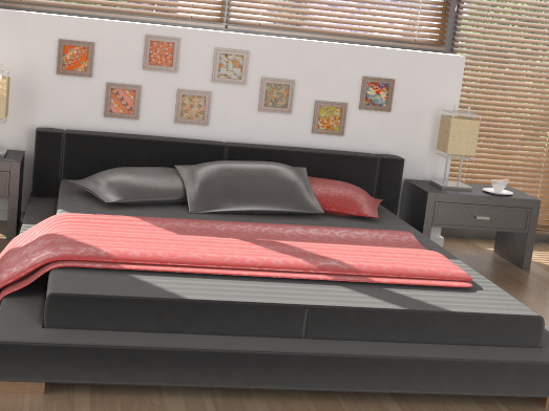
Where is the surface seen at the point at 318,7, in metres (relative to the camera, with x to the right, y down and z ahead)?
(0.27, -1.22, 5.72)

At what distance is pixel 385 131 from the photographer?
224 inches

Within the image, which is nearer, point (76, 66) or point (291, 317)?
point (291, 317)

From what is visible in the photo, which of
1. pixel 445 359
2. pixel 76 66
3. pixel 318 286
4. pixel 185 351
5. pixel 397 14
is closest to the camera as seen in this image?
pixel 185 351

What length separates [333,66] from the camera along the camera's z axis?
554cm

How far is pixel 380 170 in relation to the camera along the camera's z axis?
18.2ft

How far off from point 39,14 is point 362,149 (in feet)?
6.78

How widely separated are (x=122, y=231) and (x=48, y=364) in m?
1.05

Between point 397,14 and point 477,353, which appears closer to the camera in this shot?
point 477,353

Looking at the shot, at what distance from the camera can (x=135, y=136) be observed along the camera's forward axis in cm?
523

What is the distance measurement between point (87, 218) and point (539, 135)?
3.33 meters

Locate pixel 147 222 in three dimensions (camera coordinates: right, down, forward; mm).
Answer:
(-575, 78, 4198)

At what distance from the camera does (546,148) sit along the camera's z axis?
20.5 feet

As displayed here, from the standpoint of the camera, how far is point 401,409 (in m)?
3.33

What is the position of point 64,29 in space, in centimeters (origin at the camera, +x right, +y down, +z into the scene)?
(-118, -99, 518)

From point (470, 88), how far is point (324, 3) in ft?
3.69

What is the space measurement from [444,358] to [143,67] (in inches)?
108

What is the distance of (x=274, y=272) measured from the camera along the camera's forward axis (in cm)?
366

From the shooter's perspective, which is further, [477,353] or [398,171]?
[398,171]

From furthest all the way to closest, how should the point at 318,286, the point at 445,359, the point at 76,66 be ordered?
the point at 76,66
the point at 318,286
the point at 445,359

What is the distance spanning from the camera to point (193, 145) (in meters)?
5.28

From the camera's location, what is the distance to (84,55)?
523cm

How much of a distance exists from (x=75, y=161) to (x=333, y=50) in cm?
165
